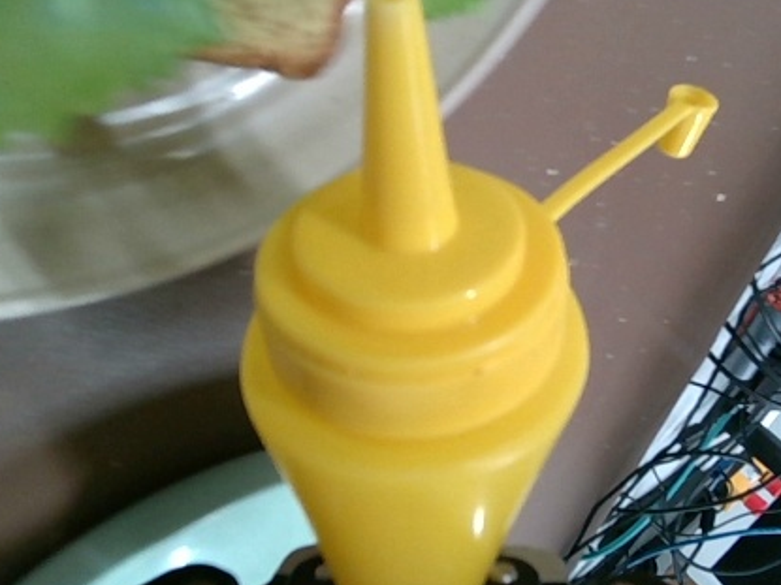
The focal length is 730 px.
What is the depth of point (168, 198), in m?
0.140
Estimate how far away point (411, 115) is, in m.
0.077
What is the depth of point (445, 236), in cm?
8.3
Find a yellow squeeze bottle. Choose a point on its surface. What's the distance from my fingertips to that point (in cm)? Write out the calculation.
Where the fingertips would meet: at (440, 518), depth ≈ 16.4 cm
Yellow squeeze bottle: at (414, 363), depth ≈ 7.6 cm
Forward = object depth - fingertip depth = 7.6 - 16.4 = -8.8 cm
Right of the fingertips ≈ 0.3 cm
Down from the fingertips ≈ -4.8 cm
Total distance = √(forward² + right² + down²) = √((-8.8)² + 0.3² + (-4.8)²) = 10.0 cm
